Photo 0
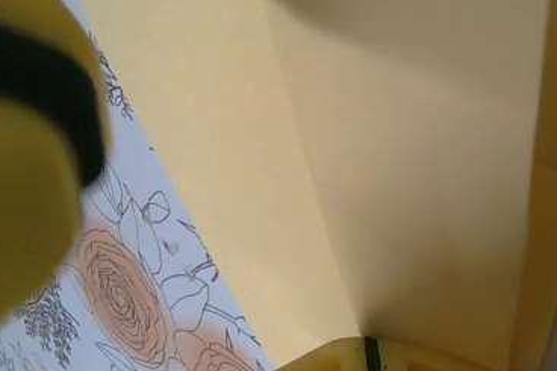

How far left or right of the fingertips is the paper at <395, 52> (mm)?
right by 2 millimetres
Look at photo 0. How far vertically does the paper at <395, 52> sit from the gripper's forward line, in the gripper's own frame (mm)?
up by 52 millimetres
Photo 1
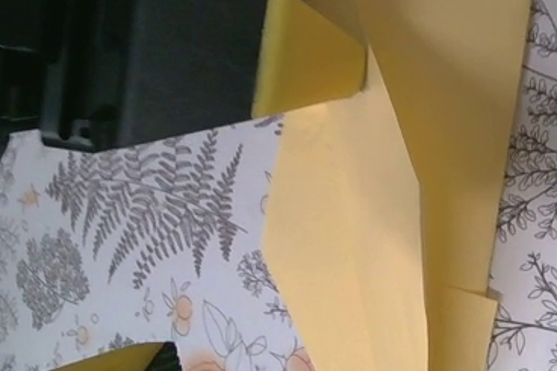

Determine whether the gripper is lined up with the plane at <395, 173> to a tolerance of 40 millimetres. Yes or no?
yes
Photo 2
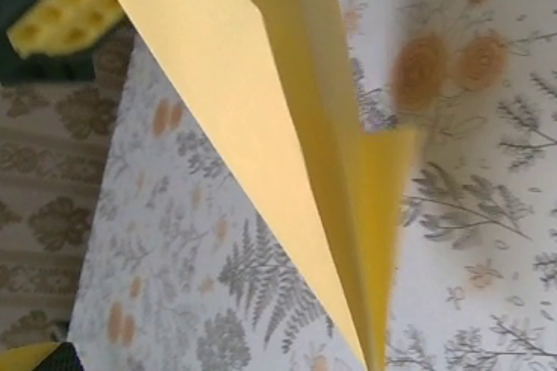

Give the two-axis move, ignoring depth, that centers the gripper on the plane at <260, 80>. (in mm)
left by 36 millimetres, up by 8 millimetres
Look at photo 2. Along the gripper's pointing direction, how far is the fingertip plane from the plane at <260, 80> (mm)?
roughly 115 millimetres
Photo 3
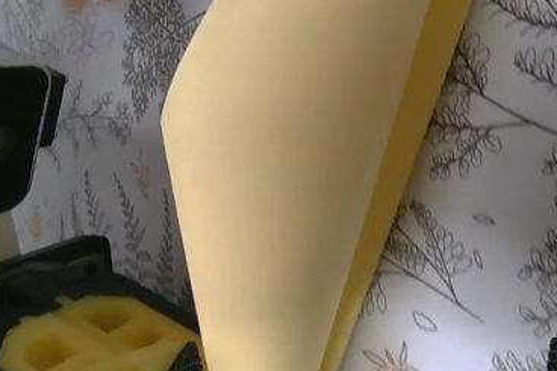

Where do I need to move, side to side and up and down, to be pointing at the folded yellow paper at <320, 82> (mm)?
left by 10 millimetres, up by 36 millimetres
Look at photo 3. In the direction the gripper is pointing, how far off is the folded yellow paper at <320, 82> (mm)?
roughly 33 millimetres
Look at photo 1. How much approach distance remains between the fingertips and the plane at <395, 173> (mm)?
roughly 102 millimetres
